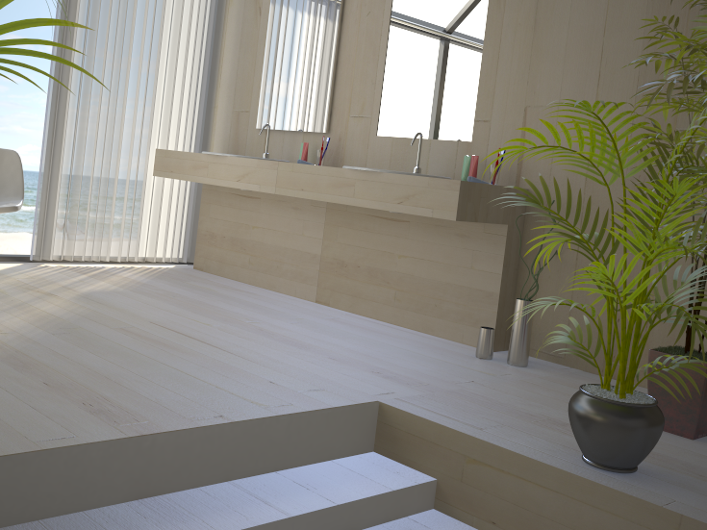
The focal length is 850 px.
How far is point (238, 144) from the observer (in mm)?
5602

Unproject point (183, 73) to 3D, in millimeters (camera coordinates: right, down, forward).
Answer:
(-1117, -1255, 5463)

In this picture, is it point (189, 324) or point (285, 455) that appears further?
point (189, 324)

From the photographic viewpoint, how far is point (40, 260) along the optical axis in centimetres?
496

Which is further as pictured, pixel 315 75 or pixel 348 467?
pixel 315 75

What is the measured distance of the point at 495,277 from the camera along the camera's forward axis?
159 inches

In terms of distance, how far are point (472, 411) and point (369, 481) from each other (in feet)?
1.61

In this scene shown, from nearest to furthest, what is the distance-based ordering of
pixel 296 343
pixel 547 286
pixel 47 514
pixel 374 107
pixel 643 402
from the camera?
1. pixel 47 514
2. pixel 643 402
3. pixel 296 343
4. pixel 547 286
5. pixel 374 107

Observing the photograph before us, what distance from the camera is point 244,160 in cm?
471

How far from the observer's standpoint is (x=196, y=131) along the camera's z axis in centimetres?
564

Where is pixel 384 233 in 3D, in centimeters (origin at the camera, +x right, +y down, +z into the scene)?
(16, -17, 452)

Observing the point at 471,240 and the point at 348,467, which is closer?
the point at 348,467

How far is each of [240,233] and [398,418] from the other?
2743 millimetres

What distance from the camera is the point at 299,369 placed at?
10.5 ft

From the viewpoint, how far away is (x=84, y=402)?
2.45 meters

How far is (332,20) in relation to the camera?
4.96 meters

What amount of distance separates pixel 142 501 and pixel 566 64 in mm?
2749

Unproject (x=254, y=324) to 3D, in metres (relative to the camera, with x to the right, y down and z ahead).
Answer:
(-0.46, 0.28, 3.99)

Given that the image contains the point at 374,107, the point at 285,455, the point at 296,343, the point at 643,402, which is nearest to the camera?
the point at 643,402

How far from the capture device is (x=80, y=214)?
5.14 metres

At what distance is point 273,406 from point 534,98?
215 centimetres

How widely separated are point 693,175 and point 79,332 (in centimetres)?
229

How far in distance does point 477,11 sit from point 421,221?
111cm
